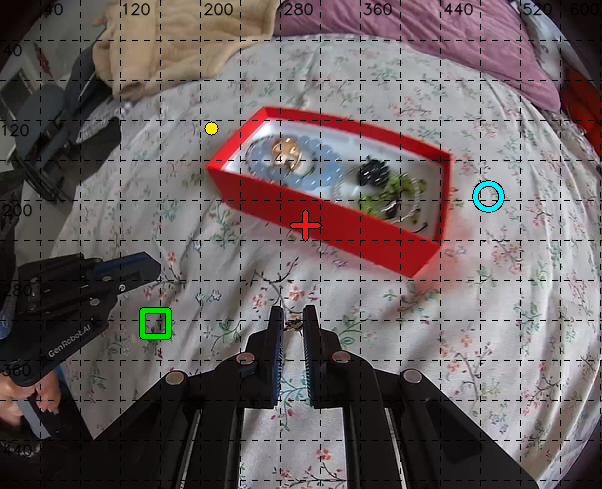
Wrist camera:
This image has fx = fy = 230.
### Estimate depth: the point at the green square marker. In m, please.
0.174

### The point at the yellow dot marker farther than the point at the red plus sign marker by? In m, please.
0.099

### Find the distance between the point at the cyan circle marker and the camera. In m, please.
0.177

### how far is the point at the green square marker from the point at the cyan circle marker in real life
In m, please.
0.355

